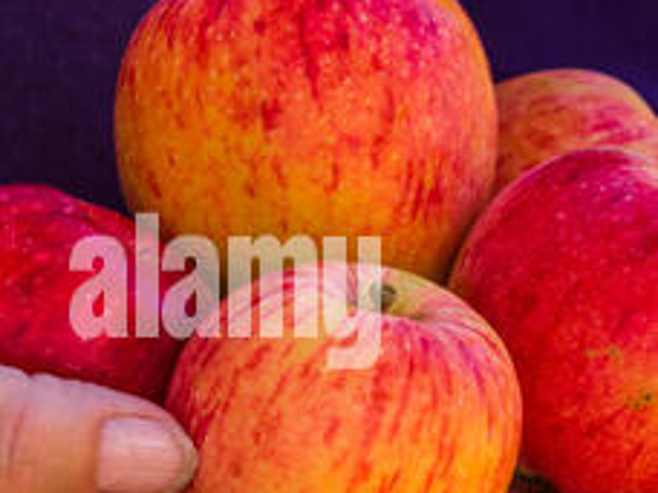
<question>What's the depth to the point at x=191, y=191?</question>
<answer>Approximately 43.9 cm.</answer>
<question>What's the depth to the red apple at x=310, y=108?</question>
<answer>Approximately 42.6 cm.</answer>
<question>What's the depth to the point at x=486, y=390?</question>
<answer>Approximately 39.5 cm.</answer>
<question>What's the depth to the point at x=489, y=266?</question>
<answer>Approximately 42.9 cm.</answer>
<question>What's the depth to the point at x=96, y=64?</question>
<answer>Approximately 50.0 cm.</answer>
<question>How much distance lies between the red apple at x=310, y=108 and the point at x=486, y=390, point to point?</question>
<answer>Approximately 6.8 cm.</answer>
